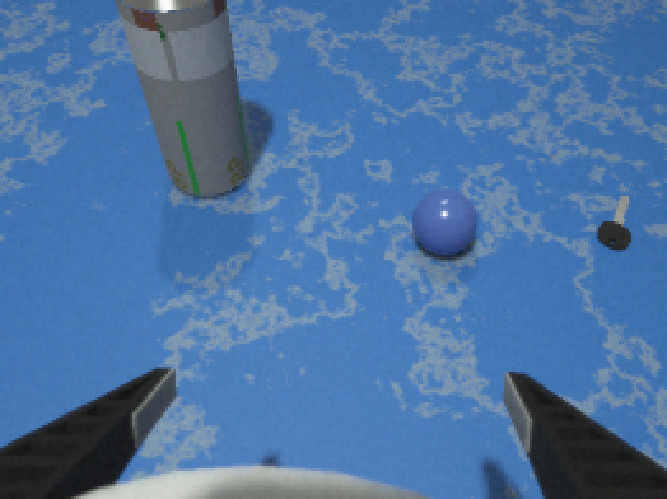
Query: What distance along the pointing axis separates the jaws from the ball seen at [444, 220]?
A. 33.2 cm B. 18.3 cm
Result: B
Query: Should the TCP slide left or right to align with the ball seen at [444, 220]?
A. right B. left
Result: A
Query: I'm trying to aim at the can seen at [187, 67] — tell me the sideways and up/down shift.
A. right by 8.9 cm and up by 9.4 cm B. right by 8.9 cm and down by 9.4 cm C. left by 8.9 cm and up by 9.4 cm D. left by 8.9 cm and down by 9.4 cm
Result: C
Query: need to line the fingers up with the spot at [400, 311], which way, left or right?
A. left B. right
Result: B
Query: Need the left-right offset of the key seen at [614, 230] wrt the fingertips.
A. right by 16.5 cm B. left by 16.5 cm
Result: A
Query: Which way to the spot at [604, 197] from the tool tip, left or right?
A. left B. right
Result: B
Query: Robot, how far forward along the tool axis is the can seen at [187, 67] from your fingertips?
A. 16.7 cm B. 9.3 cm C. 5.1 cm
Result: A
